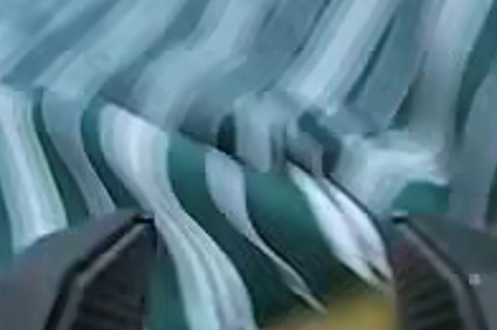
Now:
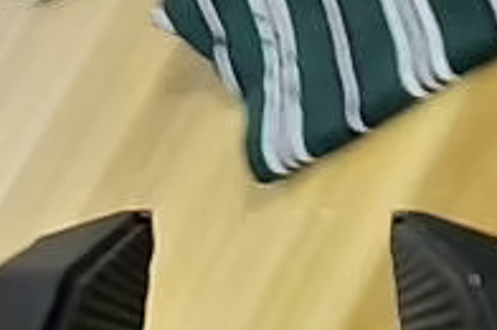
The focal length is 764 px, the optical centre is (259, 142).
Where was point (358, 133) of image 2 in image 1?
out of view
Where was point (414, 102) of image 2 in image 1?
hidden
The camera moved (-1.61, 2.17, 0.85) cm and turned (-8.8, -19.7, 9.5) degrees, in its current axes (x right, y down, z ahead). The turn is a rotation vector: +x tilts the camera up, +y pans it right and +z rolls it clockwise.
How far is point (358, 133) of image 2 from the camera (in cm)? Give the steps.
In image 1: out of view, so can't triangulate
Estimated depth ≈ 19.7 cm
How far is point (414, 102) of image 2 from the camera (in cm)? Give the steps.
In image 1: hidden, so can't triangulate
Estimated depth ≈ 18.9 cm
